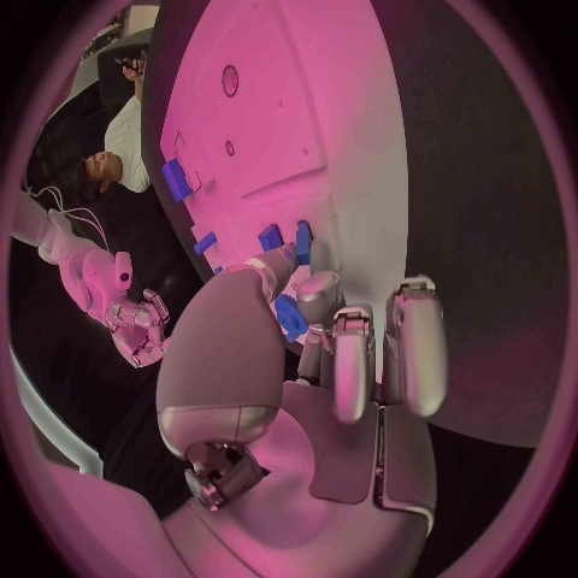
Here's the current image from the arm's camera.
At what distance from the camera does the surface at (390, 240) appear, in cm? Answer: About 10.0 centimetres.
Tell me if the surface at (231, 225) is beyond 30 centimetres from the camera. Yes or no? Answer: No
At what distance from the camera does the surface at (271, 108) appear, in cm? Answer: That's 8.6 centimetres.
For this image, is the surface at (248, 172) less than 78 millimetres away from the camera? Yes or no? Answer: No
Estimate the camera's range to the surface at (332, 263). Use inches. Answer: 5.3 inches or so.
